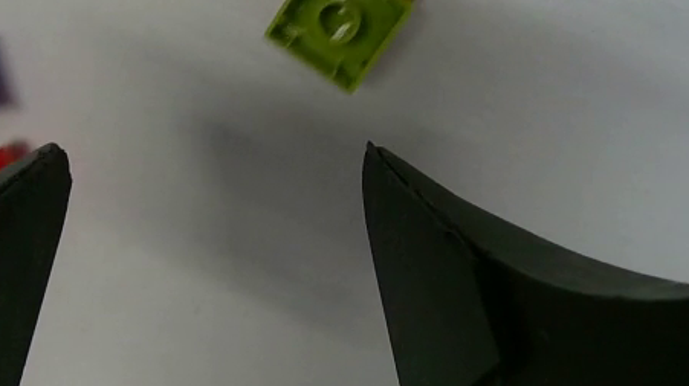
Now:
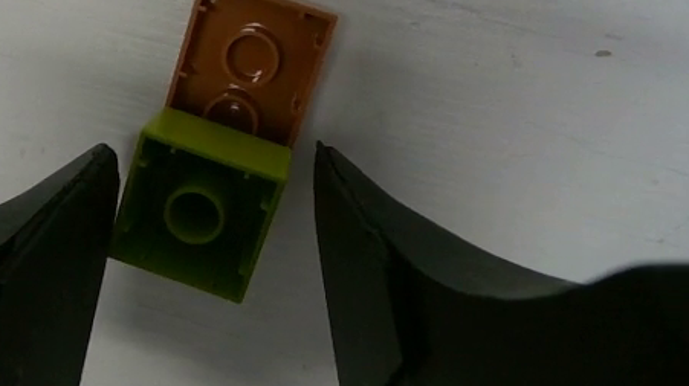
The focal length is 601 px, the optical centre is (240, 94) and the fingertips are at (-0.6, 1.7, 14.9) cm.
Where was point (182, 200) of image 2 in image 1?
[330, 9]
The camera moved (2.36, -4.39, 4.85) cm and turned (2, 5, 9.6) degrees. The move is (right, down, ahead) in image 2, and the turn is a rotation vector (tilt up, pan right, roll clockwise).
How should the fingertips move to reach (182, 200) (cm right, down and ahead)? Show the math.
Same point in image 1: (330, 9)
Lens distortion: small
With the camera's turn undone = (330, 9) rotated by (-2, -5, -9.6) degrees = (263, 22)
Parallax in y = 22 − 200 = -178 px
Pixels from centre = 22 − 94 = -72 px
Depth = (focal length × move down − pixels from centre × move ahead) ÷ parallax = (601 × (-4.39) − (-72) × 4.85) ÷ (-178) = (-2638.39 − (-349.2)) ÷ (-178) = -2289.19 ÷ (-178) = 12.9 cm
Right of the camera = (x − centre x) × depth ÷ focal length = (182 − 240) × 12.9 ÷ 601 = -1.2 cm
Down from the camera = (y − centre y) × depth ÷ focal length = (200 − 94) × 12.9 ÷ 601 = 2.3 cm
From the fingertips = (right, down, depth) − fingertips = (-1.2, 2.3, 12.9) − (-0.6, 1.7, 14.9) = (-0.6, 0.6, -2.0) cm
Between the fingers? maybe
